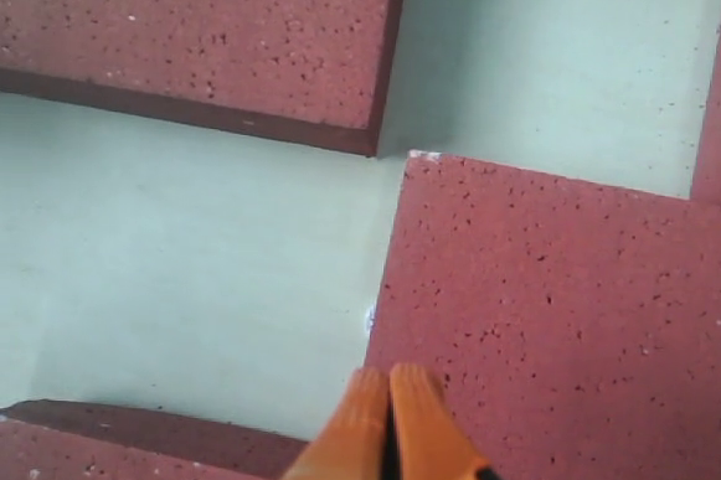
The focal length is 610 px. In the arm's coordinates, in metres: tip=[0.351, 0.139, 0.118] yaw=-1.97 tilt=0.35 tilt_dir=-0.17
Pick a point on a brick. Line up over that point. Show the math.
Brick: at (602, 325)
Where the gripper would land: (409, 341)
Gap right in the picture ≈ 0.063 m
Gap up in the picture ≈ 0.007 m
Picture right, in the arm's axes = (cos(yaw), sin(yaw)) = (cos(-1.97), sin(-1.97)) = (-0.389, -0.921)
Picture up, in the arm's axes = (-sin(yaw), cos(yaw)) = (0.921, -0.389)
Move = gap right × picture right + gap up × picture up = 0.063 × (-0.389, -0.921) + 0.007 × (0.921, -0.389) = (-0.018, -0.061) m
New position = tip + move = (0.351, 0.139) + (-0.018, -0.061) = (0.333, 0.078) m
Distance to move = √((-0.018)² + (-0.061)²) = 0.064 m
Lined up to begin with (within 0.02 m)? 0.064 ≥ 0.02, so no
